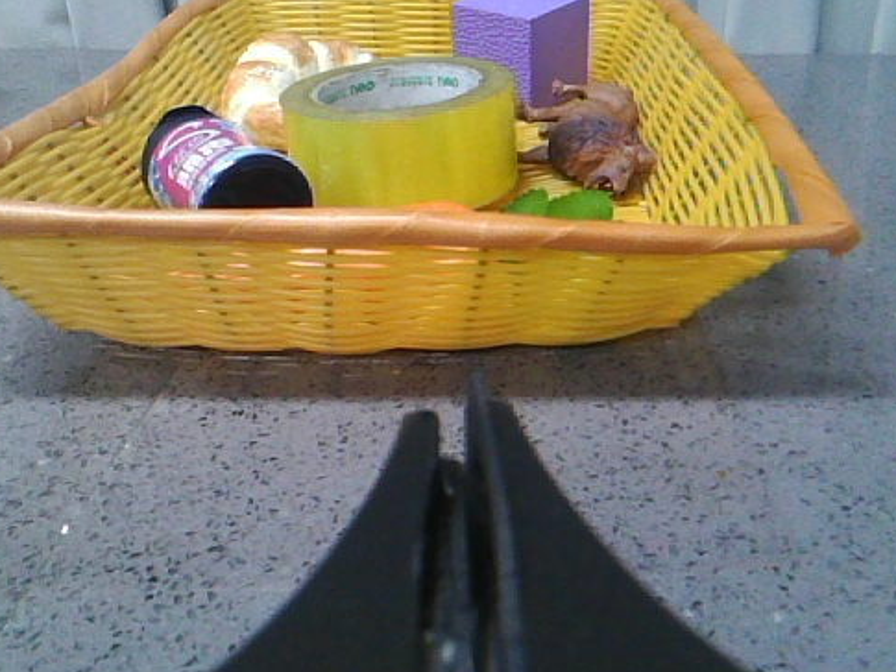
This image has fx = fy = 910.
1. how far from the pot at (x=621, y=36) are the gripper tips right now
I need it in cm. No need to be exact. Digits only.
not in frame
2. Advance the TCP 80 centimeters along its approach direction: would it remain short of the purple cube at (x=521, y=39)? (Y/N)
N
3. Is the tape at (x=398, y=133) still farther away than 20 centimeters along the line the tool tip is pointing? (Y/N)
Y
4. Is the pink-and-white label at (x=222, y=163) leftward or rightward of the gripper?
left
